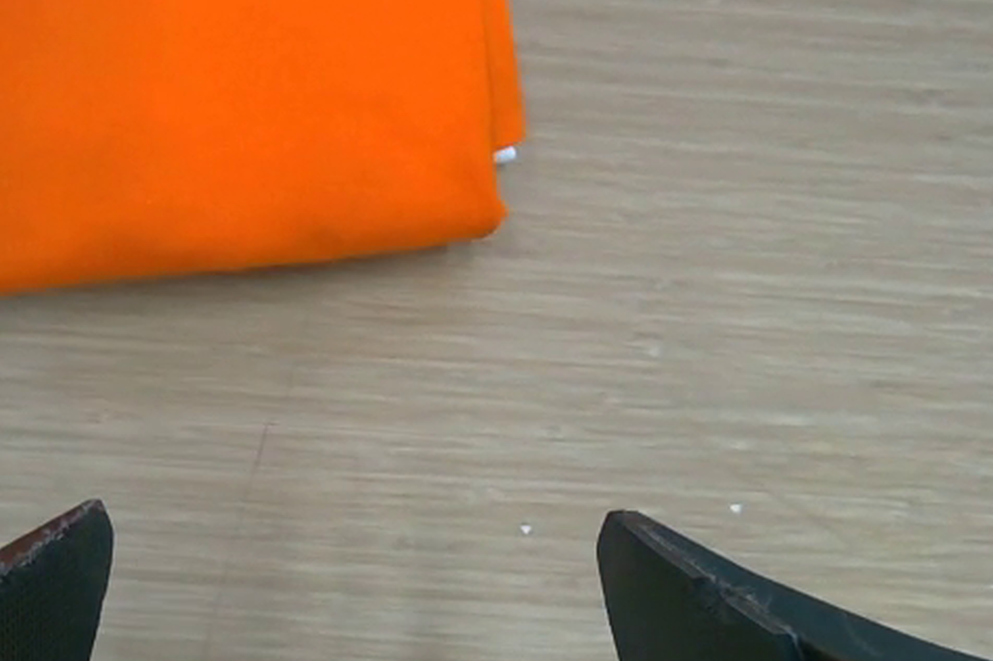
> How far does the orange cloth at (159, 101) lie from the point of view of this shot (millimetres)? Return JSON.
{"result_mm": 279}
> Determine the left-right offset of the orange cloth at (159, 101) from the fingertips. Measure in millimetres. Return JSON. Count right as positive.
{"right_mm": -71}
